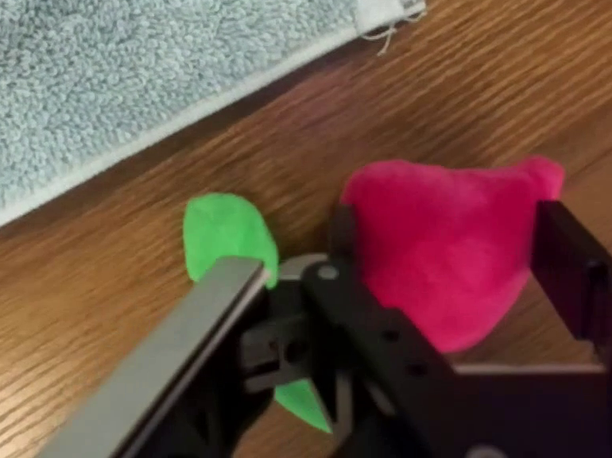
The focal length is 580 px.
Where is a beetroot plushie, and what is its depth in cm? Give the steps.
Position in the image: (443, 259)
Edges: (452, 169), (457, 351)
Span in pixels = √((457 − 452)² + (351 − 169)²) = 182 px
True span ≈ 5.0 cm
Depth = focal length × true span / span in pixels = 580 × 5.0 / 182 = 15.9 cm
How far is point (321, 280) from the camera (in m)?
0.124
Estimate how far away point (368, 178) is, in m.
0.162
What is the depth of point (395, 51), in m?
0.184
